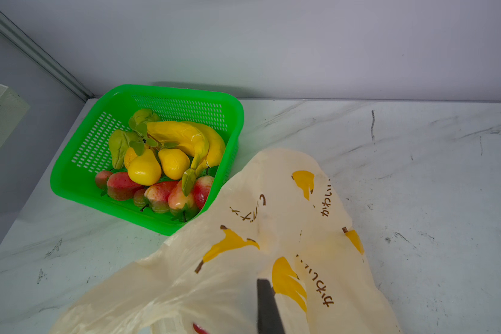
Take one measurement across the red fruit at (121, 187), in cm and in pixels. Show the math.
Actual span ≈ 6.1 cm
Edges: (109, 177), (132, 197)
Span in pixels = √((132 − 109)² + (197 − 177)²) = 30 px
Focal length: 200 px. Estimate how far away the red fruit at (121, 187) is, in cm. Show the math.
Distance = focal length × actual span / span in pixels = 200 × 6.1 / 30 = 40.7 cm
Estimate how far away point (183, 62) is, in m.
0.484
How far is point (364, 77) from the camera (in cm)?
41.4
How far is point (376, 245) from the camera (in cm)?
33.1
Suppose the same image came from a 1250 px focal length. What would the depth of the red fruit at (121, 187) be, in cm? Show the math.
Distance = focal length × actual span / span in pixels = 1250 × 6.1 / 30 = 254.2 cm
